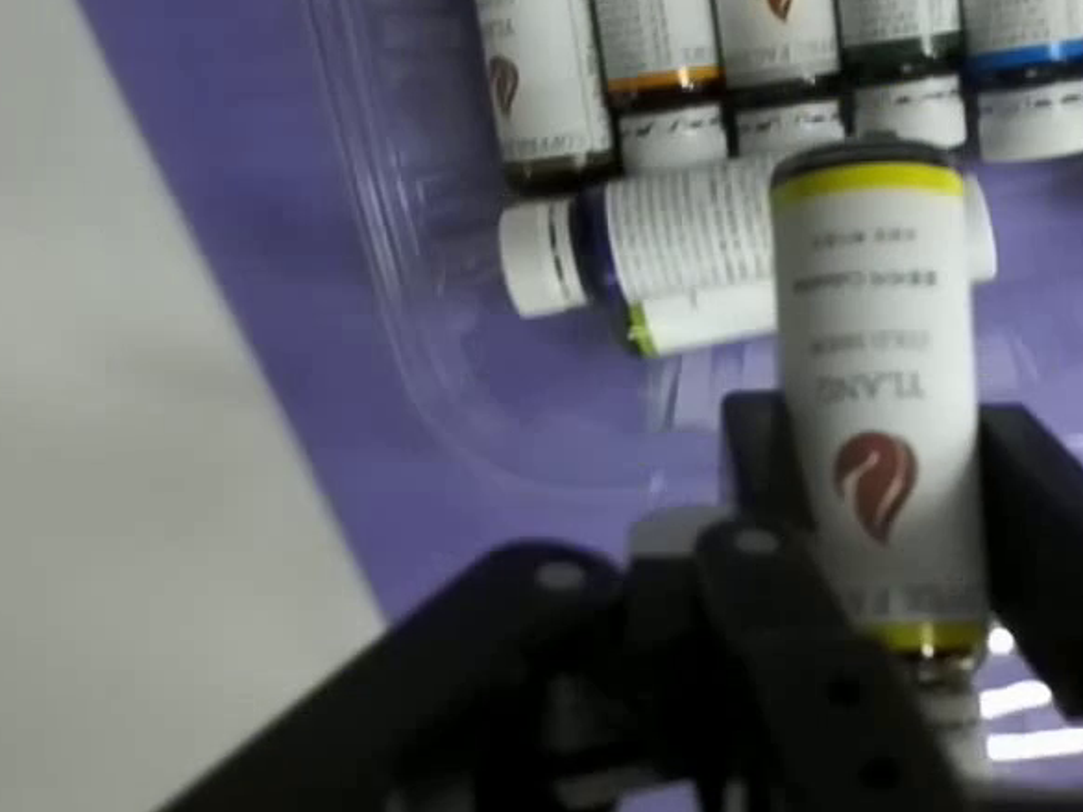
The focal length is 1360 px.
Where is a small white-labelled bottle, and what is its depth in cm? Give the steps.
Location: (875, 302)
Edges: (787, 415), (977, 408)
Span in the image = √((977 − 787)² + (415 − 408)²) = 190 px
True span ≈ 2.3 cm
Distance = focal length × true span ÷ span in the image = 1360 × 2.3 ÷ 190 = 16.5 cm
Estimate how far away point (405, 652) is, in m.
0.109
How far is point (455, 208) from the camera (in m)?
0.304
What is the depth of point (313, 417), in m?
0.318
